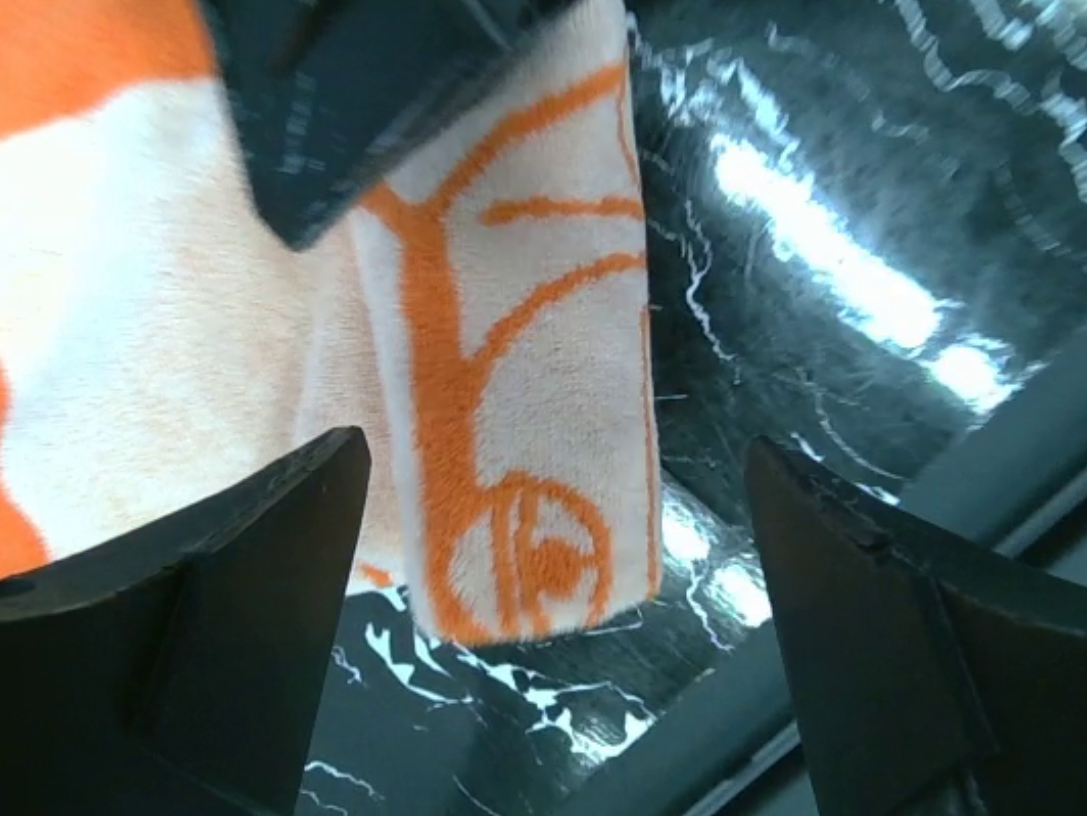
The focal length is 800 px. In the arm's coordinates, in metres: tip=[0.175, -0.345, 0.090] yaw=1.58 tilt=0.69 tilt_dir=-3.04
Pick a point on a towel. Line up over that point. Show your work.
Towel: at (125, 348)
Going straight down, the gripper lands at: (568, 418)
Error right in the image ~ -0.117 m
Error up in the image ~ 0.010 m
Image right, in the arm's axes = (cos(yaw), sin(yaw)) = (cos(1.58), sin(1.58)) = (-0.009, 1.000)
Image up, in the arm's axes = (-sin(yaw), cos(yaw)) = (-1.000, -0.009)
Move = error right * image right + error up * image up = -0.117 * (-0.009, 1.000) + 0.010 * (-1.000, -0.009) = (-0.009, -0.117) m
Target = tip + move = (0.175, -0.345) + (-0.009, -0.117) = (0.166, -0.462) m
Distance to move = sqrt((-0.009)**2 + (-0.117)**2) = 0.117 m
Lined up before moving (within 0.02 m)? 0.117 >= 0.02, so no
